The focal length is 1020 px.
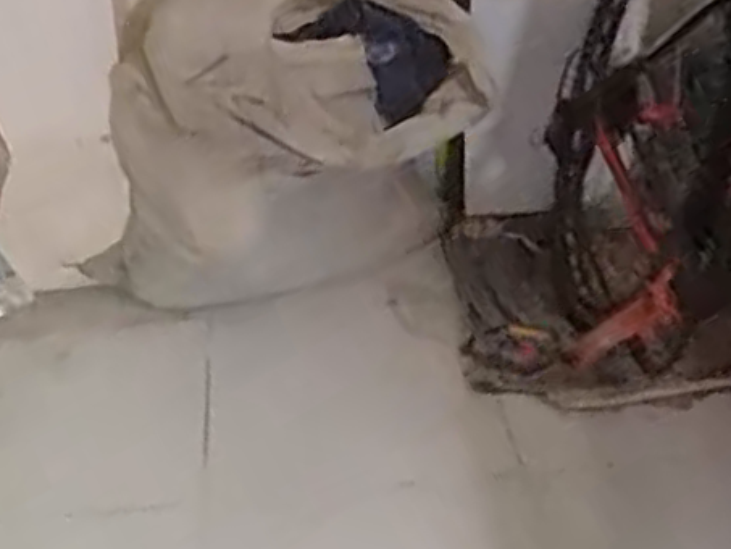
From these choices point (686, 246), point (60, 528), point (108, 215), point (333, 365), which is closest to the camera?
point (60, 528)

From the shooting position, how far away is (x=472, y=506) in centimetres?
127.5

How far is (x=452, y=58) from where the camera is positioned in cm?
148.2

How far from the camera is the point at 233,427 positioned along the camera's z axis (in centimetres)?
135.8

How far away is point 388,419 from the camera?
1397 mm

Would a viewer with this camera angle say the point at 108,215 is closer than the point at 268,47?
No

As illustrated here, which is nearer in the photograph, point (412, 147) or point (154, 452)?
point (154, 452)

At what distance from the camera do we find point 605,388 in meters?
1.343

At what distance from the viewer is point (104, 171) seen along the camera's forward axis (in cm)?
164.7

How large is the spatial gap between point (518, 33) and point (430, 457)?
0.745 metres

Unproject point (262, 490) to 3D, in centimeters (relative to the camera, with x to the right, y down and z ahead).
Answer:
(-13.0, 27.0, 128.6)

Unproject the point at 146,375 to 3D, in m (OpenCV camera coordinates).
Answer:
(-0.311, 0.143, 1.445)

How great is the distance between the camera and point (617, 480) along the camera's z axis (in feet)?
4.232

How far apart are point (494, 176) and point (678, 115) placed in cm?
38.5

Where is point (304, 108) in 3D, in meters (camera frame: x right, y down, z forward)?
(-0.083, -0.224, 1.373)

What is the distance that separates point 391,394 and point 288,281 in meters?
0.215

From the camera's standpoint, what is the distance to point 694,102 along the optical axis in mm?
1280

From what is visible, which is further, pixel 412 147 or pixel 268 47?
pixel 412 147

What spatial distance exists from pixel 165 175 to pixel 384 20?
0.405 metres

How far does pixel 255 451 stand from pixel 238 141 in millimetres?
432

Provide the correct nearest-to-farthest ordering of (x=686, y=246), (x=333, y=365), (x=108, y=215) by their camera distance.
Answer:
(x=686, y=246), (x=333, y=365), (x=108, y=215)

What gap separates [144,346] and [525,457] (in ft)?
1.862

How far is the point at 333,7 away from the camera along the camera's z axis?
155.5 centimetres
